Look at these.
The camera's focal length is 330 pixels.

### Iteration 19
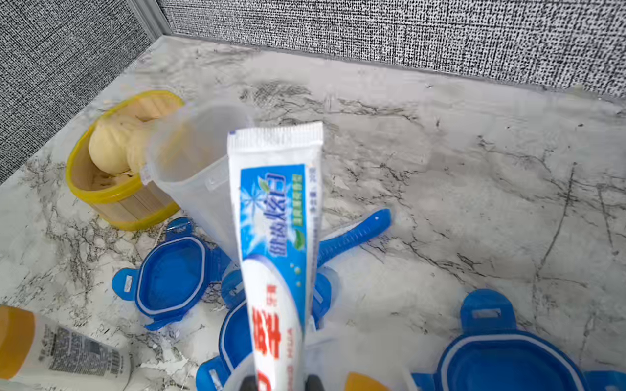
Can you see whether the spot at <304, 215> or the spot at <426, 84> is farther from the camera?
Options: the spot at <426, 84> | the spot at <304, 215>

the spot at <426, 84>

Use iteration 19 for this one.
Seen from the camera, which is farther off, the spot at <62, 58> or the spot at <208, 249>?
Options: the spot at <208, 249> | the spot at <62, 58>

the spot at <62, 58>


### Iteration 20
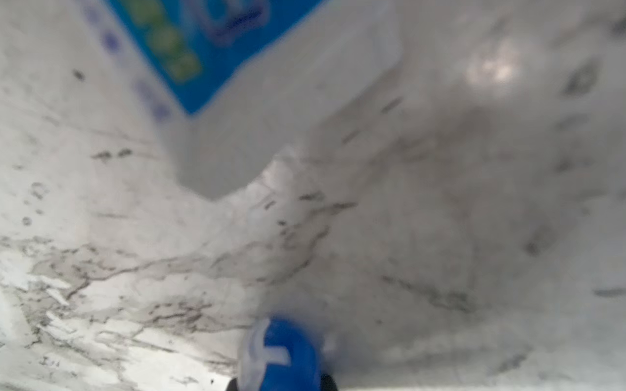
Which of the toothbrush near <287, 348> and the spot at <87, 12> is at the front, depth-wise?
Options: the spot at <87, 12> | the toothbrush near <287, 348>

the spot at <87, 12>

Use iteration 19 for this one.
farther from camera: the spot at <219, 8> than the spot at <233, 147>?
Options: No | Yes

Yes

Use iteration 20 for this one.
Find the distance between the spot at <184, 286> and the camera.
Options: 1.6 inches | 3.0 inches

3.0 inches

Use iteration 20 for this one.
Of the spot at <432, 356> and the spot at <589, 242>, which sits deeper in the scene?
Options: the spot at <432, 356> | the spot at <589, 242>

the spot at <432, 356>

